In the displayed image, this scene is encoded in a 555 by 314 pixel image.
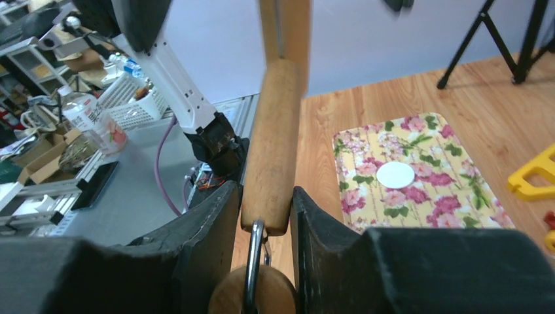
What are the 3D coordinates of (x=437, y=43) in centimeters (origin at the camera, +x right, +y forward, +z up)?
(39.5, 67.4, 27.1)

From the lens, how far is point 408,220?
42.3 cm

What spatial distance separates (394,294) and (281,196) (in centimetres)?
9.3

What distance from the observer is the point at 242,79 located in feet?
2.718

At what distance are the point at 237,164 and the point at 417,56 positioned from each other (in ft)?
1.719

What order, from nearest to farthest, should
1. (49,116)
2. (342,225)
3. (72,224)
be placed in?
(342,225), (72,224), (49,116)

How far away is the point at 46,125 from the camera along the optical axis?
9.224ft

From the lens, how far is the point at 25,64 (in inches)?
145.73

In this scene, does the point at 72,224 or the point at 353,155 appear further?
the point at 72,224

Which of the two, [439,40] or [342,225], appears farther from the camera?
[439,40]

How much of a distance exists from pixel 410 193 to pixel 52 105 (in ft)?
10.947

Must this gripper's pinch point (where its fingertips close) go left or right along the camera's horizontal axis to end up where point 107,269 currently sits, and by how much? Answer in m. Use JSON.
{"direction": "left", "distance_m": 0.020}

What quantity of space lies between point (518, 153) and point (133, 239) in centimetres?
72.3

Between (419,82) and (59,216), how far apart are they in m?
0.950

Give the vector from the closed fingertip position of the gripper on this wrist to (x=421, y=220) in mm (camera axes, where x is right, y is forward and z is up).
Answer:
(224, 266, -79)

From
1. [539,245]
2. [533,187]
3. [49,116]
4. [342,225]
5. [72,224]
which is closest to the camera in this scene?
[342,225]

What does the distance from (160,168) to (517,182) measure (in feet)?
2.416

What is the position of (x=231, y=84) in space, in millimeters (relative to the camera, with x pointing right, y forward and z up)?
(-130, 845, 215)

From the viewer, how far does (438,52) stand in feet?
2.260

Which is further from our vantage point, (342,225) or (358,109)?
(358,109)

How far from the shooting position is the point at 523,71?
0.529m

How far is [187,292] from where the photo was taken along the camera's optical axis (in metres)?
0.071

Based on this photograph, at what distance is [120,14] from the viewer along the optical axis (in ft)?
0.314

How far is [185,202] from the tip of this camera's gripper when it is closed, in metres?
0.507

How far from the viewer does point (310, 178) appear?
0.550 metres

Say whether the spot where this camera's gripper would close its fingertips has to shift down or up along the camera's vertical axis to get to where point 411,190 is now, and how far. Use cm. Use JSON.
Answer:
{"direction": "down", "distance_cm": 3.9}

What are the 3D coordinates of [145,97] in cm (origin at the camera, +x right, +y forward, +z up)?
(-40.5, 87.8, 18.4)
